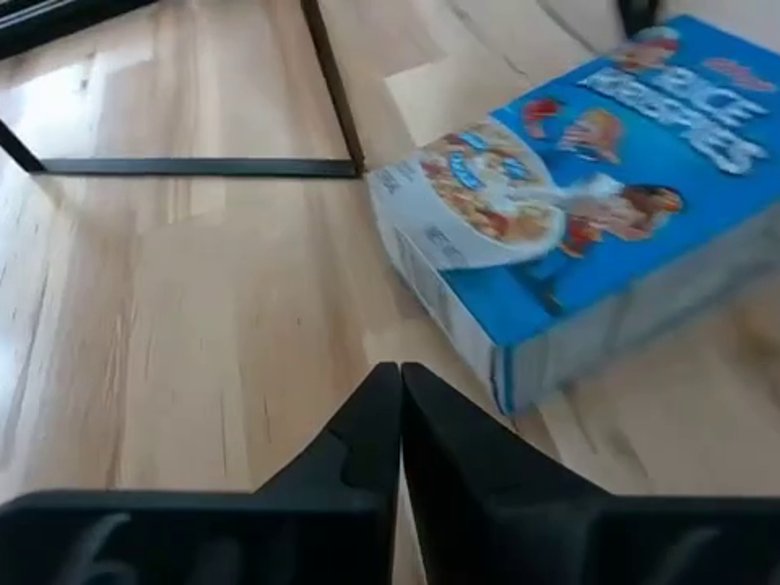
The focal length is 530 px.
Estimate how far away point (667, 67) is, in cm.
15.7
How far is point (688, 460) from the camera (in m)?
0.134
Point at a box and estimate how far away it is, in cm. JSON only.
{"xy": [582, 218], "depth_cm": 13.3}
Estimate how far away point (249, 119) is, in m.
0.276
